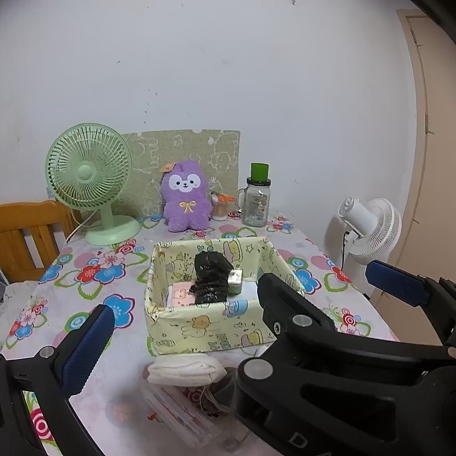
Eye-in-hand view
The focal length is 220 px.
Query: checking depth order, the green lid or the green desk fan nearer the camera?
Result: The green desk fan
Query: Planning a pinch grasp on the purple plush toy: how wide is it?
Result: Approximately 12.0 cm
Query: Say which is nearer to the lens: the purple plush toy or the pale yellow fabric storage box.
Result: The pale yellow fabric storage box
